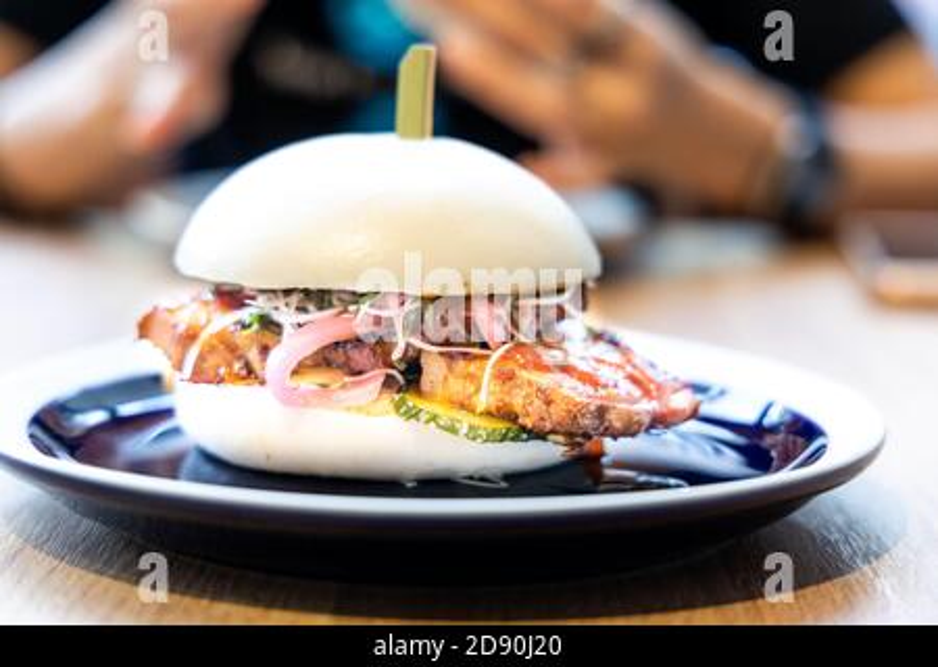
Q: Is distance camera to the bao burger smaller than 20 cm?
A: No
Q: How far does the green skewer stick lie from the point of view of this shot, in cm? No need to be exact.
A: The camera sees the green skewer stick at a depth of 53 cm.
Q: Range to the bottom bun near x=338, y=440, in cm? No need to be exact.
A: Measured from the camera, the bottom bun near x=338, y=440 is 49 cm away.
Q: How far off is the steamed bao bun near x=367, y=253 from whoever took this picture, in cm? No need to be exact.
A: By my estimate, the steamed bao bun near x=367, y=253 is 49 cm from the camera.
